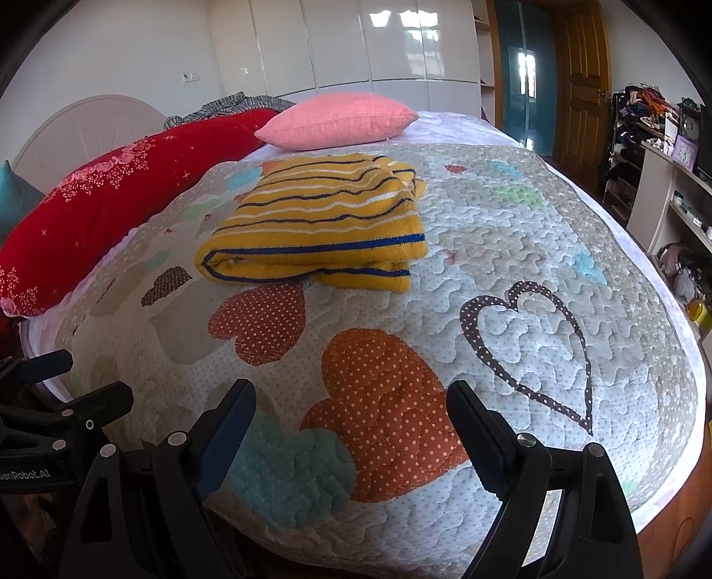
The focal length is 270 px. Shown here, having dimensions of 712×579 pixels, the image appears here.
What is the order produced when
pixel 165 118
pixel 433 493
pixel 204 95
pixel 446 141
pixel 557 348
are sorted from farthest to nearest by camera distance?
pixel 204 95 > pixel 165 118 > pixel 446 141 > pixel 557 348 > pixel 433 493

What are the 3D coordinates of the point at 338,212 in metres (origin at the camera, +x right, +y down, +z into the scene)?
(-0.012, -0.079, 0.222)

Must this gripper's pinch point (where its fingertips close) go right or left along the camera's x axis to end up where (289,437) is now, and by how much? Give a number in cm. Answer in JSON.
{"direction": "left", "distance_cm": 3.8}

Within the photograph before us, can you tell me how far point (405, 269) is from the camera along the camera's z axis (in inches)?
8.10

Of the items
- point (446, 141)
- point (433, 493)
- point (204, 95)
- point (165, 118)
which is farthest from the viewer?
point (204, 95)

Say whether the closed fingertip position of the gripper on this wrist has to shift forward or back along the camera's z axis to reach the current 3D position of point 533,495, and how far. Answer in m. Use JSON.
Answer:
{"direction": "back", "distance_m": 0.086}

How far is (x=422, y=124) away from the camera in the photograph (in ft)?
2.52

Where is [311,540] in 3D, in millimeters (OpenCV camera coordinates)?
(-23, 133, 112)

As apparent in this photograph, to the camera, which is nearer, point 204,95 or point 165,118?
point 165,118

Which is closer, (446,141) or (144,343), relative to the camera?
(144,343)

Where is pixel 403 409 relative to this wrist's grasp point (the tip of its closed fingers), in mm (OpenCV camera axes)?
(28, 23, 17)

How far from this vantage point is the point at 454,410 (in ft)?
0.33

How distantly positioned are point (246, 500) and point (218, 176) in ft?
2.33

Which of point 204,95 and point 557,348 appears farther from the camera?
point 204,95

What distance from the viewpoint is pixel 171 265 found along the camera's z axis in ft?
1.01

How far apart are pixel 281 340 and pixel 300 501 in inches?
4.30

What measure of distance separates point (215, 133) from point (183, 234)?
1.632 ft

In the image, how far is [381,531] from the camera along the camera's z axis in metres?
0.11

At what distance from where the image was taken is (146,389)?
170mm

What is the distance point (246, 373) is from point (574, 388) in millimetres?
220

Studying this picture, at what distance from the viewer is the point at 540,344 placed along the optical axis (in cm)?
15.7

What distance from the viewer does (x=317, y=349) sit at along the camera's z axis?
179mm

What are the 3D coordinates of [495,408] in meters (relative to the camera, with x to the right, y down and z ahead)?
(0.083, 0.059, 0.135)

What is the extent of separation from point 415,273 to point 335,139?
549 millimetres

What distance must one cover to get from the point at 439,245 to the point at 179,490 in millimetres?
264

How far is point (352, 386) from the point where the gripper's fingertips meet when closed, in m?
0.03

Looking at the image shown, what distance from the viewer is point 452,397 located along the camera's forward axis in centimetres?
10.3
